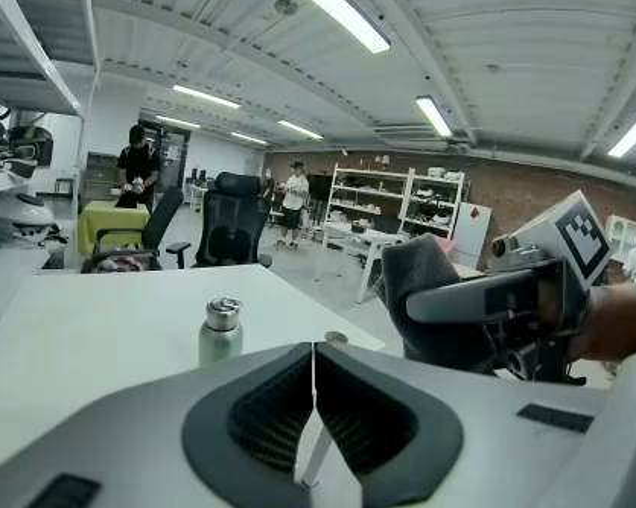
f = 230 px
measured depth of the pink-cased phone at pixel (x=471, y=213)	No pink-cased phone in view.
the surface at (x=521, y=201) → the bottle at pixel (x=222, y=333) length	496 cm.
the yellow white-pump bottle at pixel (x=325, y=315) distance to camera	Not in this picture.
nearer item, the surface at (x=197, y=174) vs the surface at (x=323, y=73)	The surface at (x=323, y=73).
